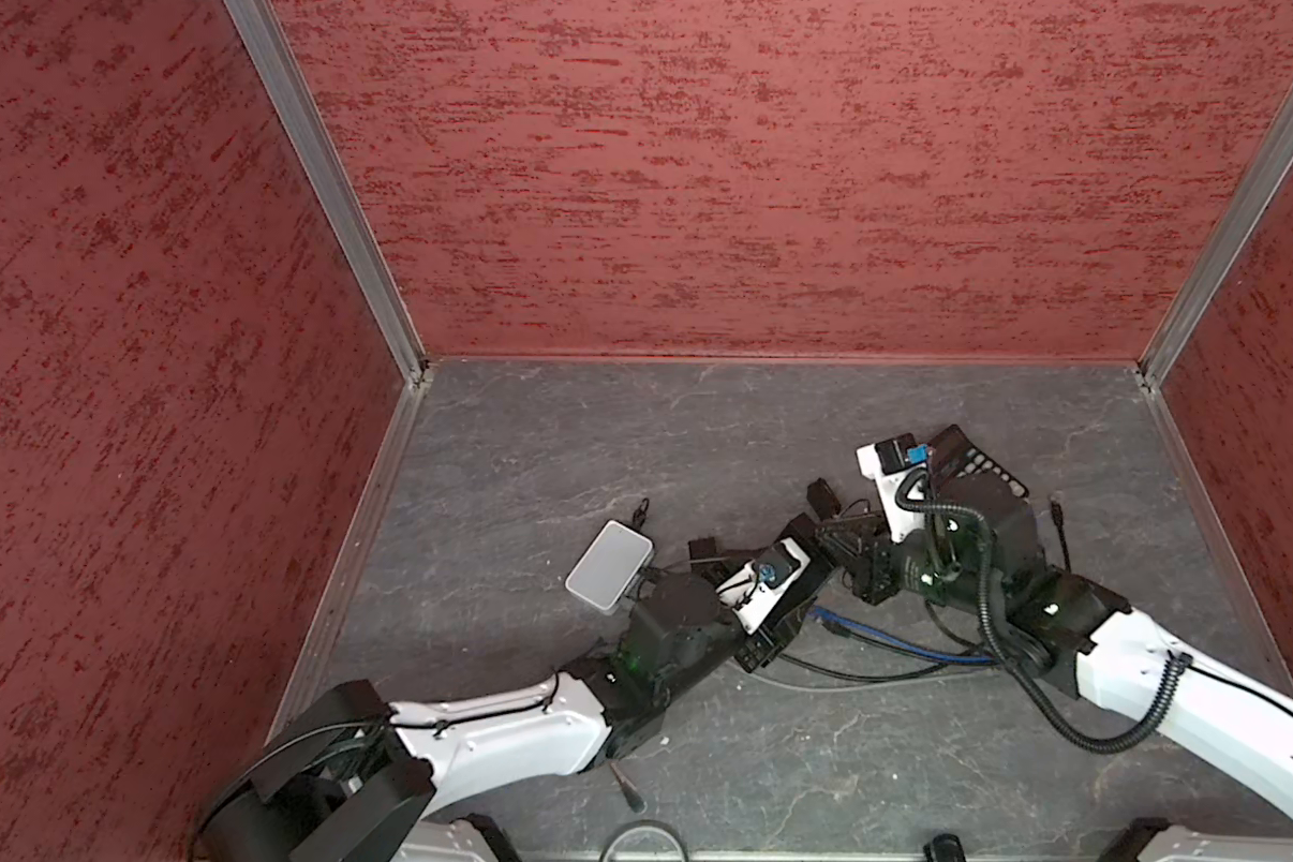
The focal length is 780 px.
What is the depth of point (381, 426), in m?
1.20
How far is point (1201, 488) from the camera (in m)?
1.16
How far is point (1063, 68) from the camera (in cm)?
90.6
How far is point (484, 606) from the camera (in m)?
0.96
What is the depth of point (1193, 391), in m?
1.19
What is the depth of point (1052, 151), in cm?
98.9
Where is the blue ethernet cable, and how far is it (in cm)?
(866, 630), 94.7 cm
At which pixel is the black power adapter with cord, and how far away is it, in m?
(660, 575), 0.985 m
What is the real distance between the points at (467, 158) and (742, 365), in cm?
49.5
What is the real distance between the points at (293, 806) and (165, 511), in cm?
44.3
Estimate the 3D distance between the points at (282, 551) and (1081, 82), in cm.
110.5
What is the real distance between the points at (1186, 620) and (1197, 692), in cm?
53.3
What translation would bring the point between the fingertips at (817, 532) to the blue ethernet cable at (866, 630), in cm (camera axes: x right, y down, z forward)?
7.4, 14.0, 16.2
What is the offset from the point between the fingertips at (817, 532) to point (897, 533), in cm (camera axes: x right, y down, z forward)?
6.4, -1.1, -9.4
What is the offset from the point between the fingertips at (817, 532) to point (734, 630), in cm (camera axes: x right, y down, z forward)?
-8.2, 8.5, -6.0
